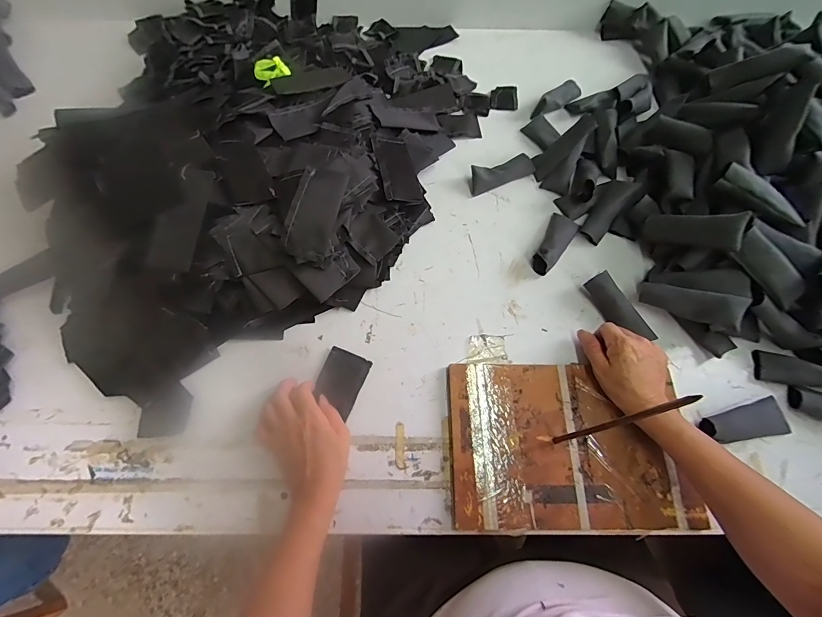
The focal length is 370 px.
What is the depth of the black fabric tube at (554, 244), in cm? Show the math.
Edges: (567, 217), (538, 274)
Real size ≈ 9.1 cm
Apparent size = √((567 − 538)² + (274 − 217)²) = 64 px
Depth = focal length × real size ÷ apparent size = 370 × 9.1 ÷ 64 = 52.6 cm
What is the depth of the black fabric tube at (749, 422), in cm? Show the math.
Edges: (708, 436), (782, 411)
Real size ≈ 9.1 cm
Apparent size = √((782 − 708)² + (436 − 411)²) = 78 px
Depth = focal length × real size ÷ apparent size = 370 × 9.1 ÷ 78 = 43.2 cm
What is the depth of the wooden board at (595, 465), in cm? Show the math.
Edges: (452, 508), (706, 508)
Real size ≈ 29.2 cm
Apparent size = 706 − 452 = 254 px
Depth = focal length × real size ÷ apparent size = 370 × 29.2 ÷ 254 = 42.5 cm
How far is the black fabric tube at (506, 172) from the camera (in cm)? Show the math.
Edges: (470, 185), (532, 160)
Real size ≈ 10.2 cm
Apparent size = √((532 − 470)² + (185 − 160)²) = 67 px
Depth = focal length × real size ÷ apparent size = 370 × 10.2 ÷ 67 = 56.3 cm
